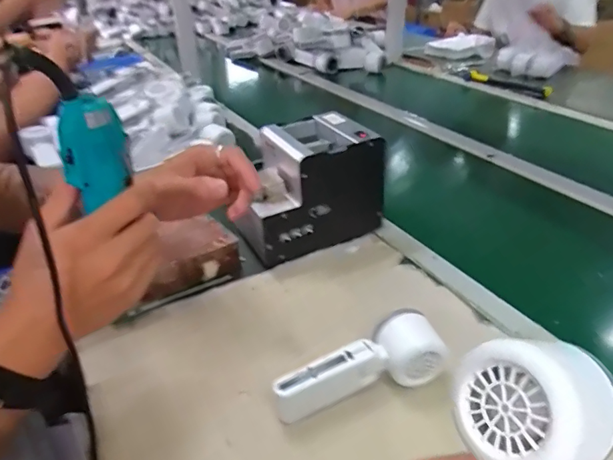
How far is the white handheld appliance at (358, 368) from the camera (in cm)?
45.9
